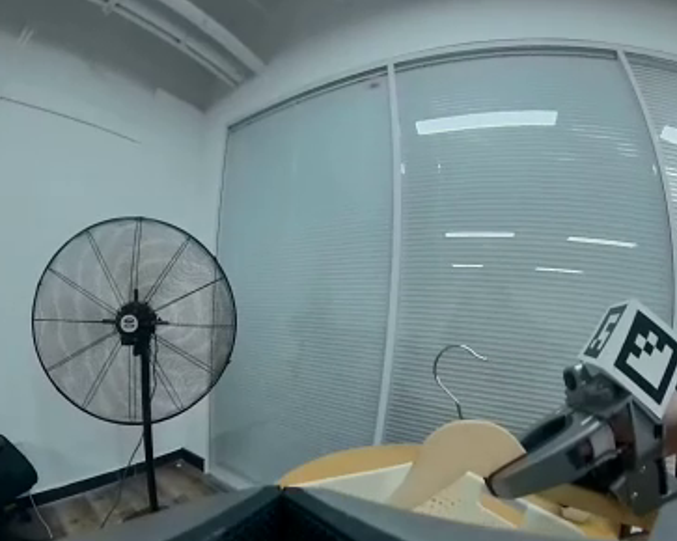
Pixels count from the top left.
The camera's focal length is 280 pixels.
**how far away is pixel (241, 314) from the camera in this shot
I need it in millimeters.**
roughly 1411 millimeters

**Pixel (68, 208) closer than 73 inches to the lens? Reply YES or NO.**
YES

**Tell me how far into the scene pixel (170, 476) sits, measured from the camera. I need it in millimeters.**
roughly 1178 millimeters

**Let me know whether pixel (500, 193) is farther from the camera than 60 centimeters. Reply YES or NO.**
YES

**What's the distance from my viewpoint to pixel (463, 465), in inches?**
roughly 7.9 inches

